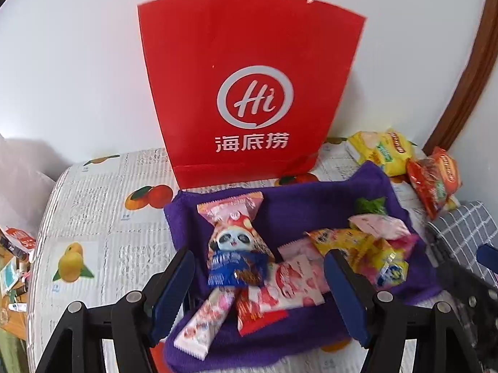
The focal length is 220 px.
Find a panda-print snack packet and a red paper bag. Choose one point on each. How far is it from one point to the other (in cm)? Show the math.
Panda-print snack packet: at (231, 215), depth ≈ 24.3 cm
Red paper bag: at (247, 73), depth ≈ 19.9 cm
Offset in the image plane ≈ 14.6 cm
Depth offset = 24.3 - 19.9 = 4.4 cm
Straight-line distance = sqrt(offset in the image plane^2 + depth offset^2) = sqrt(14.6^2 + 4.4^2) = 15.2 cm
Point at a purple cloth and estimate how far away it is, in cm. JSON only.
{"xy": [291, 210], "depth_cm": 31.5}
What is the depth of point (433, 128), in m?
0.497
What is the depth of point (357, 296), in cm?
7.4
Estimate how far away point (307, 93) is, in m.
0.234
